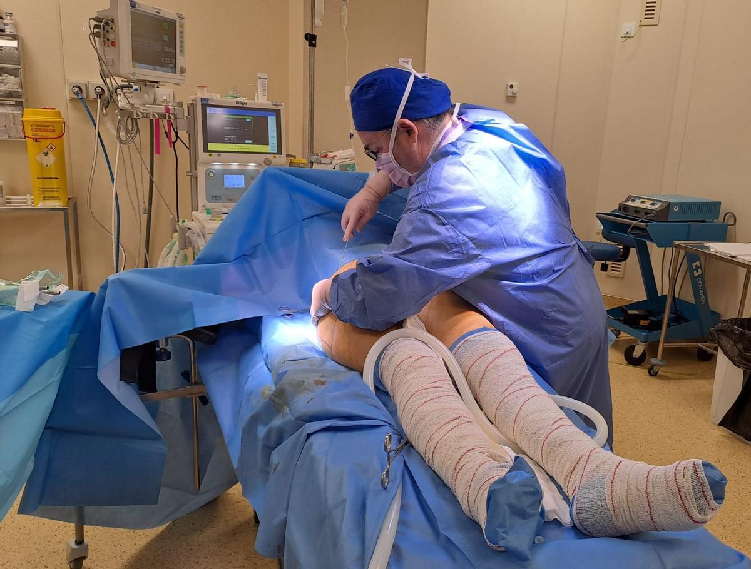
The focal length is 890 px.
Measured from the camera, the yellow sharps container at pixel column 46, row 156 is 3.18 m away.
A straight line from the spot at column 214, row 447 to the yellow sharps container at pixel column 46, row 156 would be 1.59 m long.
The image puts the blue surgical cap at pixel column 389, row 96 at a depth of 1.86 m.
The blue surgical cap at pixel column 389, row 96 and the spot at column 256, row 143 are 1.13 m apart.
The spot at column 357, row 471 and the spot at column 532, row 407 sit about 0.32 m from each other.
Comparing the spot at column 357, row 471 with the spot at column 256, row 143, the nearer to the camera is the spot at column 357, row 471.
Between the spot at column 532, row 407 and the spot at column 214, row 447, the nearer to the camera turns out to be the spot at column 532, row 407.
